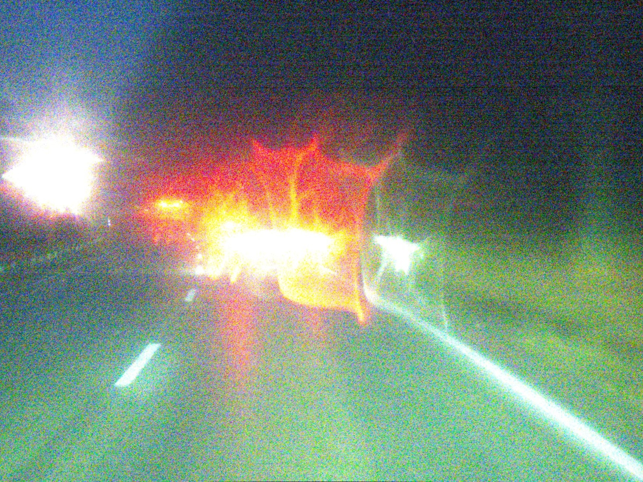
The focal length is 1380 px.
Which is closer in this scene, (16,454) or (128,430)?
(16,454)

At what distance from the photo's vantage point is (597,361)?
43.6 feet

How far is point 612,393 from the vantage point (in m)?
11.1

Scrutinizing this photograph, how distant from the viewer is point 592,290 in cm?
2279

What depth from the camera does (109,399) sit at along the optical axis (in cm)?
1206

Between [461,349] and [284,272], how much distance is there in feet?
39.7

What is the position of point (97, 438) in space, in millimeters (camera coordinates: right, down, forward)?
(-1532, 1342, 9391)

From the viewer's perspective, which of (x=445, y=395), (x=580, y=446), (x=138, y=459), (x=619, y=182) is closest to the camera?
(x=138, y=459)

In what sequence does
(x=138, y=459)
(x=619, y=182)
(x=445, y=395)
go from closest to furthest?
(x=138, y=459) → (x=445, y=395) → (x=619, y=182)

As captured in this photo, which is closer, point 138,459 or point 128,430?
point 138,459

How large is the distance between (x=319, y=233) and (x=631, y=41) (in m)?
7.71

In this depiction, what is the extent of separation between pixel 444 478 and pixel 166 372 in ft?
20.0

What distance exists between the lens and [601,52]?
23.7 m

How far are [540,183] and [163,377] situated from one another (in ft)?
90.4

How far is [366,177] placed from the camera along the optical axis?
62.9 m

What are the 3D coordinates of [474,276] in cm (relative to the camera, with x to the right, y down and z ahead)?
(316, 73, 2837)

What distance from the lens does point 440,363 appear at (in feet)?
47.4

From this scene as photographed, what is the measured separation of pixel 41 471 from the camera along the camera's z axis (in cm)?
850

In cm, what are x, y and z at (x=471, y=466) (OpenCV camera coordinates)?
(94, 141, 868)

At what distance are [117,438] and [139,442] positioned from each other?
0.15m

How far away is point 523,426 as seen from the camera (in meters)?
10.5

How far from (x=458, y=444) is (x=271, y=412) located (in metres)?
1.86

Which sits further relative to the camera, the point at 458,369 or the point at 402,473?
the point at 458,369
